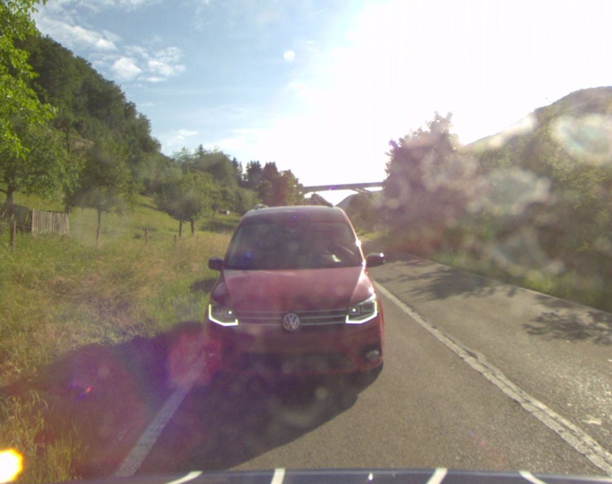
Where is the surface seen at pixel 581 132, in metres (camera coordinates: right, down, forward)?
(12.26, -4.92, 22.00)

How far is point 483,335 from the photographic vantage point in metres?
7.03

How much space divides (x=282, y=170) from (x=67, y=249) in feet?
185

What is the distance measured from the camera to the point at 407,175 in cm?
3154

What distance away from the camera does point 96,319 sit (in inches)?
284

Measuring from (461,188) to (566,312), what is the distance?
16.0 metres

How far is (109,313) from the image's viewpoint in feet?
26.1

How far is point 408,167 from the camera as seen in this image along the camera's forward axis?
103ft

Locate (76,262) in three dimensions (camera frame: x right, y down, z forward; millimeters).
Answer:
(-5362, 469, 10810)

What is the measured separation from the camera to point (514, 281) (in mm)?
11836

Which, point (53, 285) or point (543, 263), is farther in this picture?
point (543, 263)

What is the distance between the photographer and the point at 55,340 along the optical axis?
594 cm

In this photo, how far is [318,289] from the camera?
4.78 meters

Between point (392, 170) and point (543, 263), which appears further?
point (392, 170)

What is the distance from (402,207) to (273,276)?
2691 centimetres

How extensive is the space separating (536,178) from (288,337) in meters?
15.2

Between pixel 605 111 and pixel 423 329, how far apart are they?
15574 millimetres

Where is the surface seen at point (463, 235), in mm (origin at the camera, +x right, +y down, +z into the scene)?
(7894, -337, 24747)

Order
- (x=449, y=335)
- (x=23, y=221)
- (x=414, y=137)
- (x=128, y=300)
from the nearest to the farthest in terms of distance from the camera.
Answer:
(x=449, y=335) < (x=128, y=300) < (x=23, y=221) < (x=414, y=137)

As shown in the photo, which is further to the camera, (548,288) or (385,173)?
(385,173)

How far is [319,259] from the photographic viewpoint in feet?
20.3

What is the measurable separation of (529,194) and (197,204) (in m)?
21.5

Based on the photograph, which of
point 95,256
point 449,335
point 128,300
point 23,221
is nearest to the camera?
point 449,335
